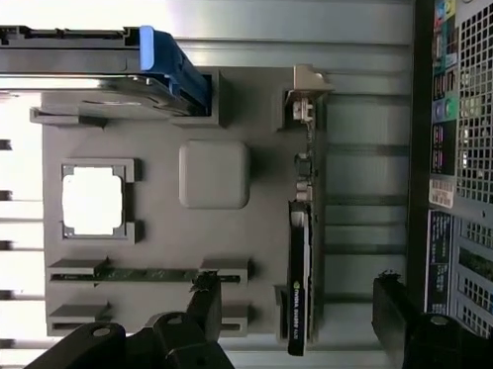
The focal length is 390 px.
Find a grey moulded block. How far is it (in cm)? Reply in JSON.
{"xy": [213, 165], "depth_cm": 16.0}
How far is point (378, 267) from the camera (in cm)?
31.0
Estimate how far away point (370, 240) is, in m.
0.309
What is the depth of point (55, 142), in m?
0.296
